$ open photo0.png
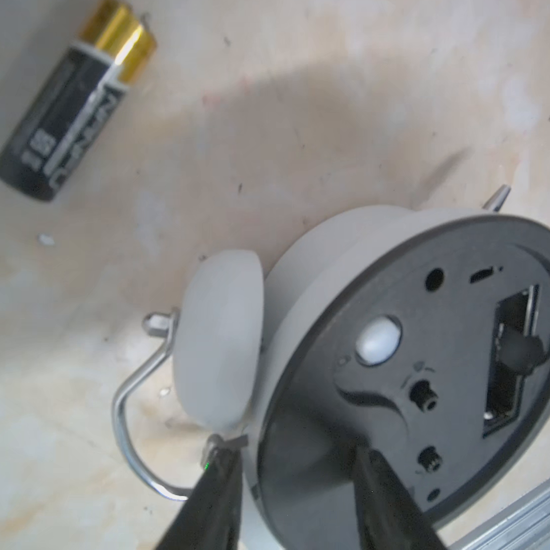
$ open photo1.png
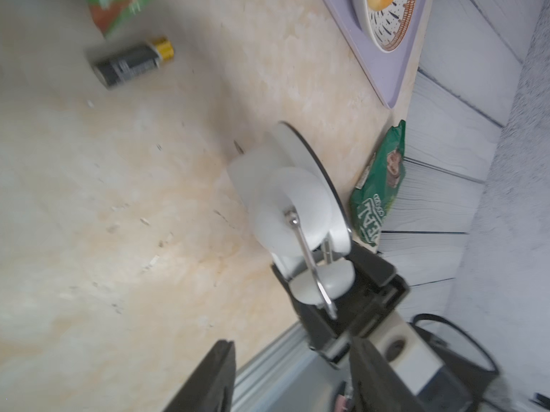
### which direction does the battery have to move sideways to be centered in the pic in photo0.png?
right

